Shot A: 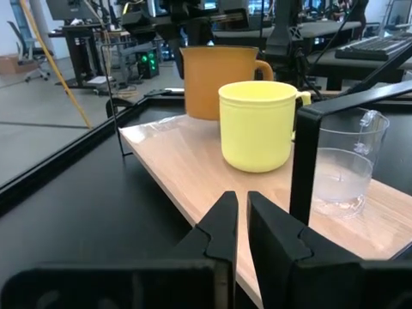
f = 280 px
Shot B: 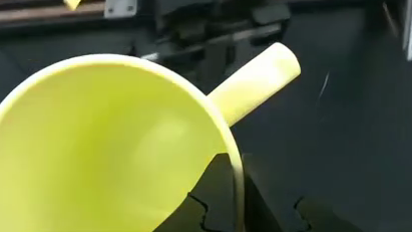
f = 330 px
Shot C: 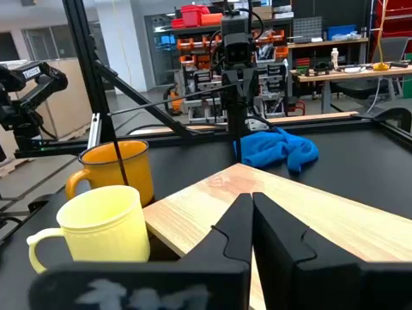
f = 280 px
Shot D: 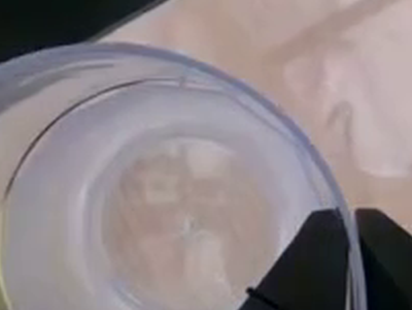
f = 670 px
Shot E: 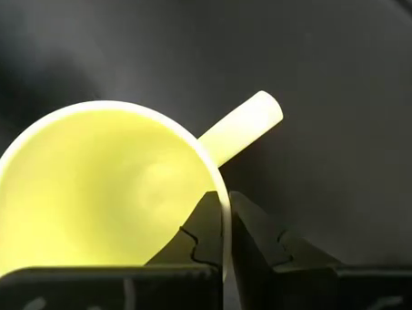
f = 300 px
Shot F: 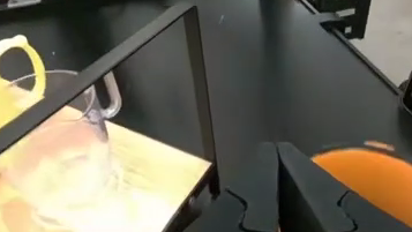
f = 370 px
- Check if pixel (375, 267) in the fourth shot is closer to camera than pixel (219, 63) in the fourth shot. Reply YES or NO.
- YES
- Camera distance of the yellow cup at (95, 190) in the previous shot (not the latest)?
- 139 millimetres
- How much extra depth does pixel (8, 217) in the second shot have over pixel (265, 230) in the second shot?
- 38 millimetres
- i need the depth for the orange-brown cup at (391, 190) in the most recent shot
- 216 millimetres
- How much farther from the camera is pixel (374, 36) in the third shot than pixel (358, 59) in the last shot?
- 2979 millimetres
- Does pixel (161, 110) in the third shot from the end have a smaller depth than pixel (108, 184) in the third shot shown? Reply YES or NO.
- YES
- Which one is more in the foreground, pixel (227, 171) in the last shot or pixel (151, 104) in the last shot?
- pixel (227, 171) in the last shot
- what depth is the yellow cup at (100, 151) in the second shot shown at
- 141 millimetres
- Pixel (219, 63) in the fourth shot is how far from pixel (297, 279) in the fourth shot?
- 142 millimetres
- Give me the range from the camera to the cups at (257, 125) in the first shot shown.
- 290 millimetres
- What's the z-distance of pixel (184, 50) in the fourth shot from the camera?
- 216 millimetres
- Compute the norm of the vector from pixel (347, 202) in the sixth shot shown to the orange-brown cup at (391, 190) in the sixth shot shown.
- 173 millimetres
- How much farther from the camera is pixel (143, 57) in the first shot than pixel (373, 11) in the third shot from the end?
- 4946 millimetres
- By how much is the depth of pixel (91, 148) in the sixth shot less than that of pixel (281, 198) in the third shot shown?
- 91 millimetres
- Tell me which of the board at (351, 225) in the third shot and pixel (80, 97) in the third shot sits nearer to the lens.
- the board at (351, 225) in the third shot
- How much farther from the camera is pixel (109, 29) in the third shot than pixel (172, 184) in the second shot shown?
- 4366 millimetres
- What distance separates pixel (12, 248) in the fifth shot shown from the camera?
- 105 millimetres
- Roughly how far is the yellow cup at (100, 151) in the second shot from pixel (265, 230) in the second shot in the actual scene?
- 91 millimetres
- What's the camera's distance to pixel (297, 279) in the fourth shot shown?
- 78 millimetres
